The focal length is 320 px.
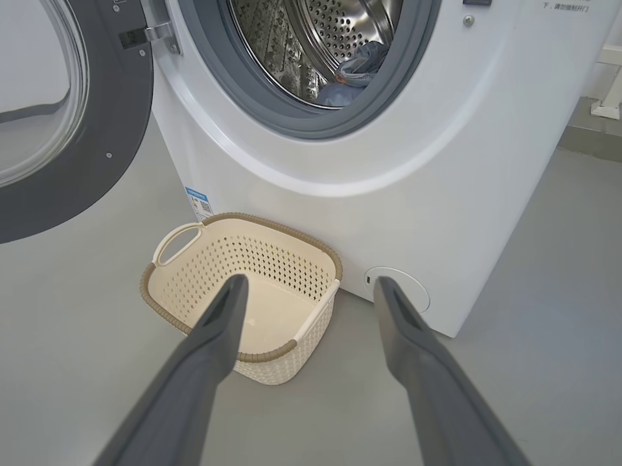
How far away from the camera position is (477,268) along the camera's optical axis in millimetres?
388

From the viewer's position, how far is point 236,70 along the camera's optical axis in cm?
44.2

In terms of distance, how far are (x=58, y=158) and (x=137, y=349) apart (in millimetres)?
324

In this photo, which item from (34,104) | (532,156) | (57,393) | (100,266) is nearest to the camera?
(532,156)

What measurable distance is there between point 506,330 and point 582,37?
17.57 inches

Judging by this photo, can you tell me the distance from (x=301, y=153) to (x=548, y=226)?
1.965 feet

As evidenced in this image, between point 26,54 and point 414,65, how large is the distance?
419 mm

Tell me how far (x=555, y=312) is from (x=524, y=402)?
0.19 m

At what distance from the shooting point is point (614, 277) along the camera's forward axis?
59.3cm

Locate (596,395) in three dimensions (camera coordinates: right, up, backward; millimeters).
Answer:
(398, -228, -442)

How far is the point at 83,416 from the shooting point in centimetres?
44.8

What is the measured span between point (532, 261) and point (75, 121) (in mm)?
797

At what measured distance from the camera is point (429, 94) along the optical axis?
308 mm

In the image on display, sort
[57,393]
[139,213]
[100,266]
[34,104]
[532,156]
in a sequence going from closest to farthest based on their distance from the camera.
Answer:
[532,156] → [34,104] → [57,393] → [100,266] → [139,213]

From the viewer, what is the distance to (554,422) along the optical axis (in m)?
0.42

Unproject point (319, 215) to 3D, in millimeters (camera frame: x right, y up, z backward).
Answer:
(12, 27, -482)

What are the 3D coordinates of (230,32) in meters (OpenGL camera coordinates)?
(-0.113, 0.281, -0.438)

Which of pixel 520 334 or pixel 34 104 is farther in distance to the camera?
pixel 520 334

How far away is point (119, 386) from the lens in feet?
1.58

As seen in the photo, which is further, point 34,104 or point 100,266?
point 100,266

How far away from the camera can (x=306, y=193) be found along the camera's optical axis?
46.7cm

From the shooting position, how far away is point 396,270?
1.525 ft

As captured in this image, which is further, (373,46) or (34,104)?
(373,46)
